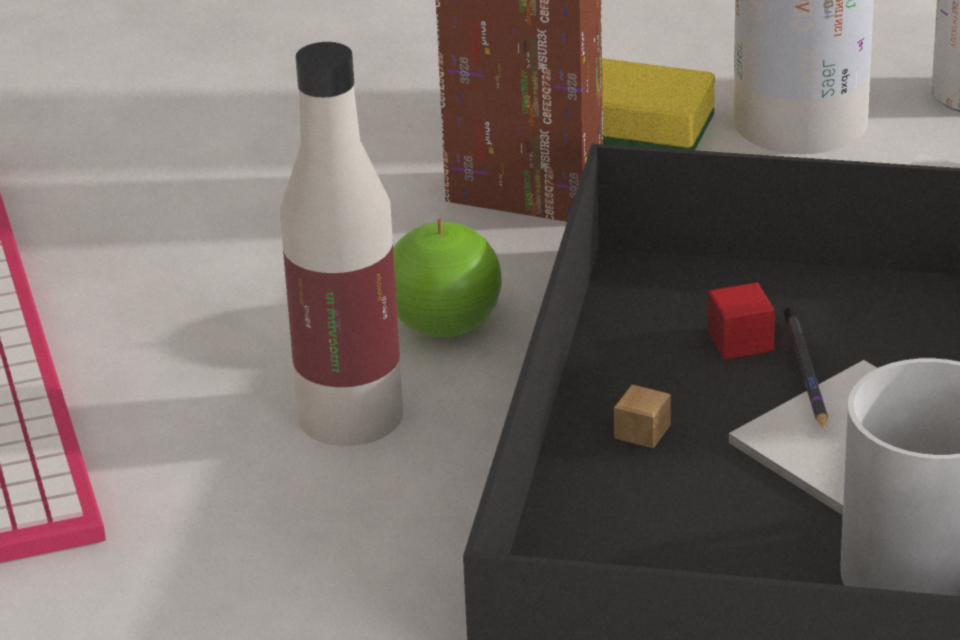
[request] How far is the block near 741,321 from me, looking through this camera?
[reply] ~5.4 feet.
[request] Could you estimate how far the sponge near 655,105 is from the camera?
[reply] ~6.0 feet.
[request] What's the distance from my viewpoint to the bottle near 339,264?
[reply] ~5.0 feet.
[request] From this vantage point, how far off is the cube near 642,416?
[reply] ~5.2 feet.
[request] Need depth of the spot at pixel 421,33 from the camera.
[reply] ~6.6 feet.
